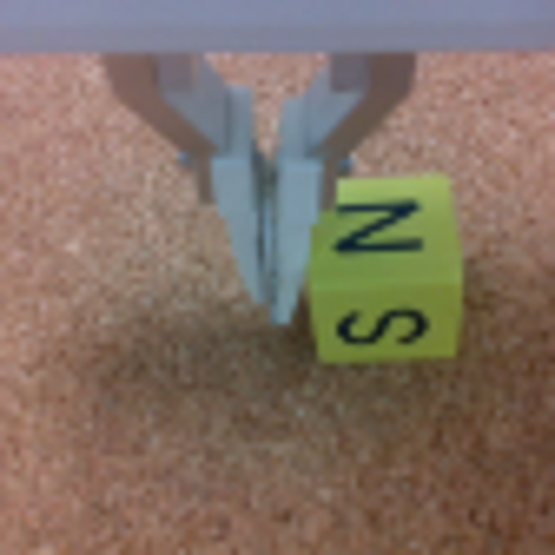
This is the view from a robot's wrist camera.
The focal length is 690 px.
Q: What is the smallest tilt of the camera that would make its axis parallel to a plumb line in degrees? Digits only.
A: 40
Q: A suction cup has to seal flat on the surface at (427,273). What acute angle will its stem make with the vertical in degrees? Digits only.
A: 7
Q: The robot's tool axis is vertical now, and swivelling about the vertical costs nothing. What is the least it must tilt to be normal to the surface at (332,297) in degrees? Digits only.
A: 86
